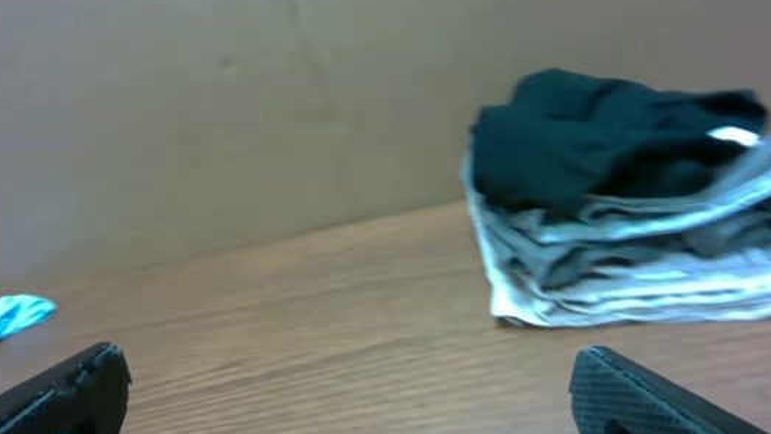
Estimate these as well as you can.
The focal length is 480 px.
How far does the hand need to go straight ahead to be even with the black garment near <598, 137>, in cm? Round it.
The black garment near <598, 137>: 27 centimeters.
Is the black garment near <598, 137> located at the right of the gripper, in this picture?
yes
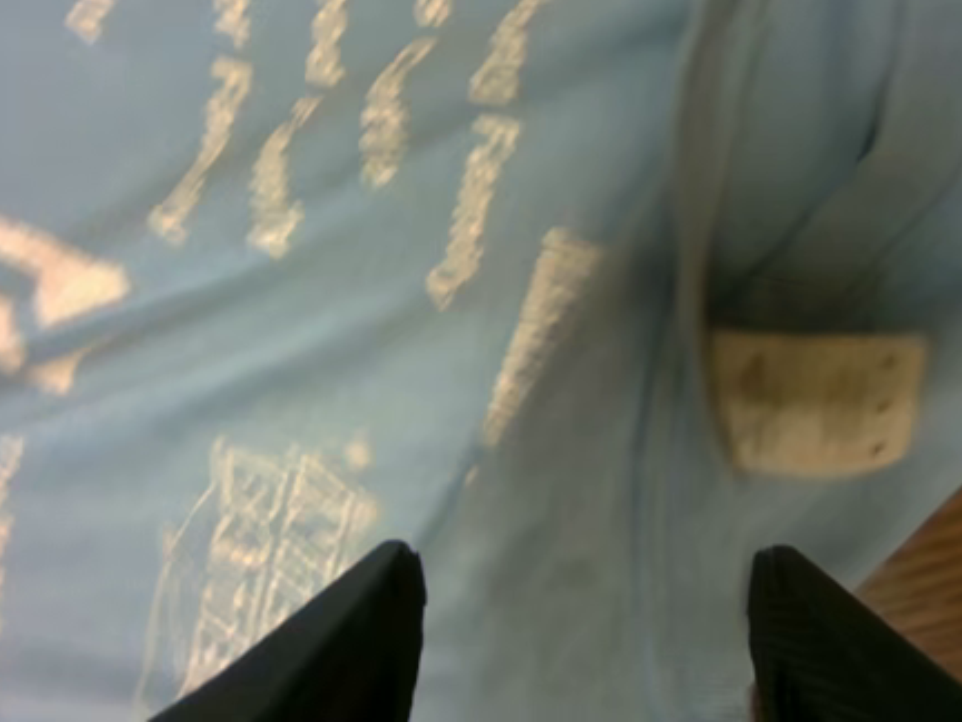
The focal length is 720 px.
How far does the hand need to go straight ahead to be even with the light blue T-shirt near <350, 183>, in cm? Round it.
The light blue T-shirt: 7 centimeters.
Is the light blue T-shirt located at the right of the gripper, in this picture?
no
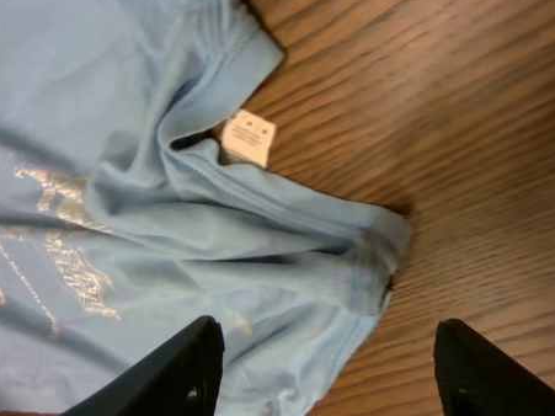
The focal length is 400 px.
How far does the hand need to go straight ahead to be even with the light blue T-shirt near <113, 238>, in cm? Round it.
The light blue T-shirt: 15 centimeters.
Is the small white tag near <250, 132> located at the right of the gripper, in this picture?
no
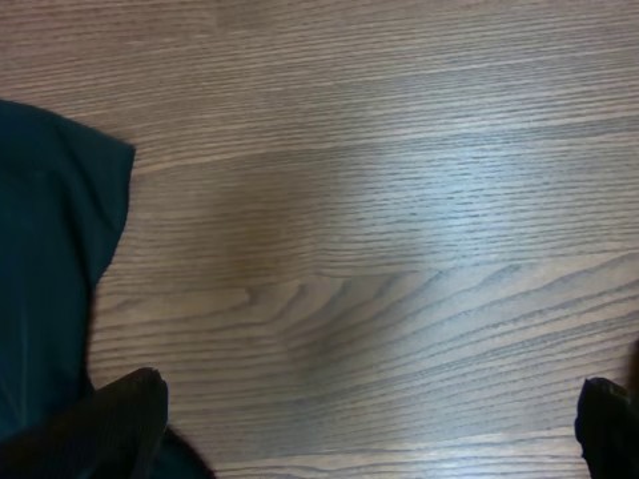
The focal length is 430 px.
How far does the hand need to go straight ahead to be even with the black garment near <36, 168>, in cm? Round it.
The black garment near <36, 168>: 20 centimeters.
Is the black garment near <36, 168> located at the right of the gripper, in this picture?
no
